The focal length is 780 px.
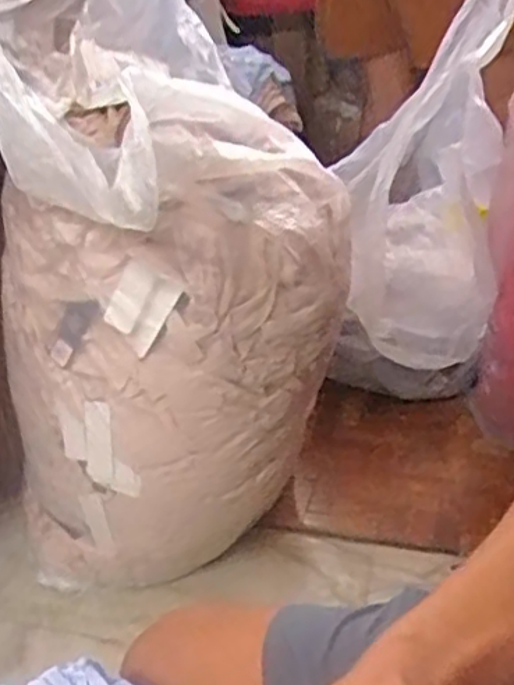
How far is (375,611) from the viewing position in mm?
538

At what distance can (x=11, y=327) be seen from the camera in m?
1.212

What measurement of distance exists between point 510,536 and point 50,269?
87.0 cm

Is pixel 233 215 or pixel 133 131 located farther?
pixel 233 215

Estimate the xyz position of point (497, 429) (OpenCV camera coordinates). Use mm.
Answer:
(452, 164, 1485)

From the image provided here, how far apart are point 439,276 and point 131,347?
25.00 inches

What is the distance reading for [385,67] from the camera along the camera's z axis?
184.2 cm

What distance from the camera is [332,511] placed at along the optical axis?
1.400 meters

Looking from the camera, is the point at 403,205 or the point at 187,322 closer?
the point at 187,322

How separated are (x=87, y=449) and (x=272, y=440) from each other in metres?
0.278

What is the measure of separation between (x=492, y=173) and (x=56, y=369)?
760 millimetres

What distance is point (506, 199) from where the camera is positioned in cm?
127.0

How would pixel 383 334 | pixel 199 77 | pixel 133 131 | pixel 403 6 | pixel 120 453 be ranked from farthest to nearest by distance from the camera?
pixel 403 6 → pixel 383 334 → pixel 199 77 → pixel 120 453 → pixel 133 131

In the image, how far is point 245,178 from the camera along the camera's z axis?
1.022 metres

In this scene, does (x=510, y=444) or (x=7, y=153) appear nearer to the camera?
(x=7, y=153)

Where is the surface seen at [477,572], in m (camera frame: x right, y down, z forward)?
(0.108, 0.113, 0.386)

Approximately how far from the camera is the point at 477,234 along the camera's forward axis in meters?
1.358

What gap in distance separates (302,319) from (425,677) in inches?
29.76

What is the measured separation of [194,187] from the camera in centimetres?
98.7

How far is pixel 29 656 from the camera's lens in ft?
3.869

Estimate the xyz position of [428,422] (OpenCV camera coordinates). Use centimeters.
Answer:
(34.2, 16.0, 157.3)

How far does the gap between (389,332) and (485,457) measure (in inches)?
12.36

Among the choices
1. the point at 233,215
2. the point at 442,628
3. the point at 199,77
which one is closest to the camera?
the point at 442,628
